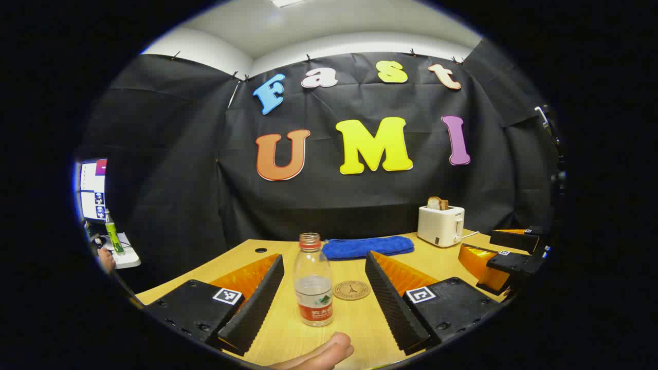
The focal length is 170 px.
How far back is the spot at pixel [344, 244] relative to the spot at pixel [227, 266], as seen by the camera? Use centimetres. Format: JSON Answer: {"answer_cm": 15.4}
How distant is the round brown coaster near [351, 290] from the spot at pixel [344, 244]? Use centimetres. Format: JSON Answer: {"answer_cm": 25.7}
Now find how far the spot at pixel [265, 216] is from the spot at pixel [345, 179]. Use centimetres. Format: JSON Answer: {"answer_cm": 43.3}
The round brown coaster near [351, 290] is how far from the camera? Use centimetres. Format: JSON Answer: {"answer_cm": 30.5}
